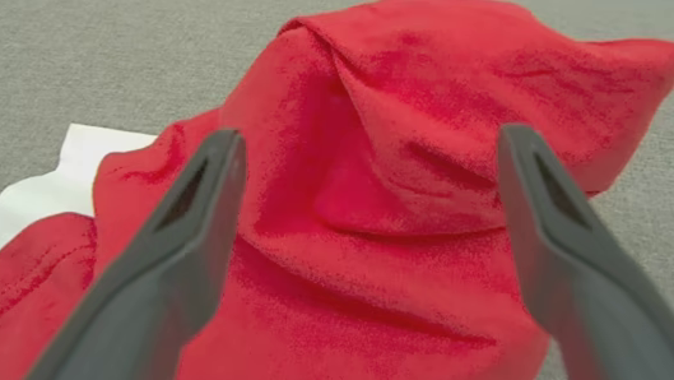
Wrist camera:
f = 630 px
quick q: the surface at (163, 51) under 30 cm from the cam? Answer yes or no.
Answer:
no
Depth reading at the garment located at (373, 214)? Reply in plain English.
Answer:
It's about 19.1 cm away.
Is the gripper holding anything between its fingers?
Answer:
No, its fingers are spread apart and nothing is gripped between them.
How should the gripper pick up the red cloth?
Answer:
Pinch a raised fold or a loose edge between the fingers and lift slowly so the cloth can hang free.
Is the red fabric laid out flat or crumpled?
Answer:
Crumpled and loosely folded
